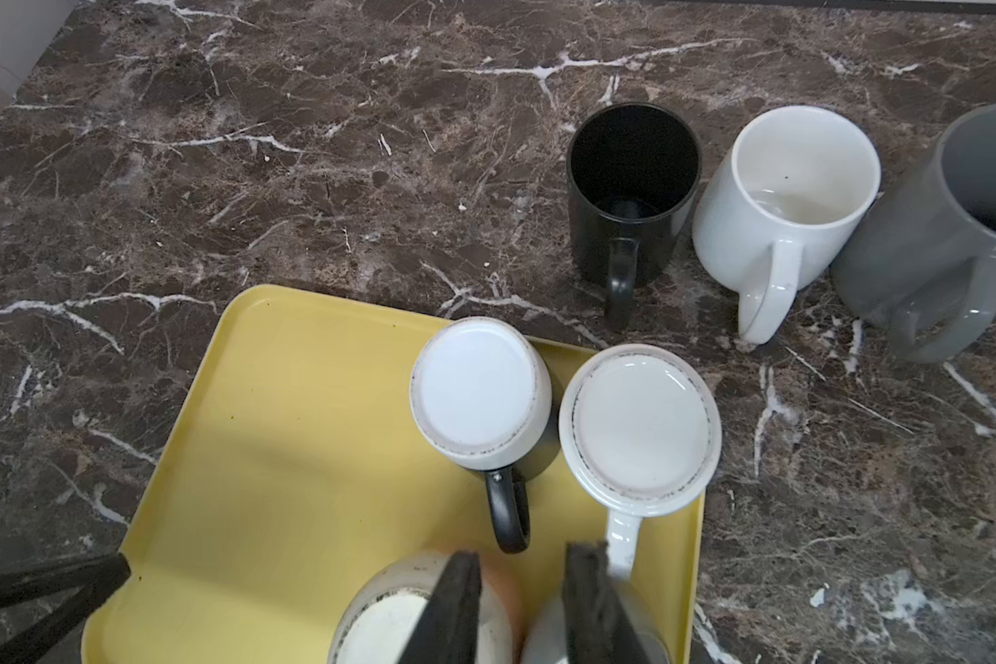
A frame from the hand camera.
Question: If the white mug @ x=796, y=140 were pushed farther away from the gripper in the camera view, which side of the gripper would it end up on, right or left?
Answer: right

Question: A scan reads the image's pixels row by row starting from the bottom. Which does it reach first, the white mug or the handle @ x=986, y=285?
Answer: the handle

Question: If this image were rotated 180 degrees, which side of the gripper would the white mug be on, right or left?
Answer: left

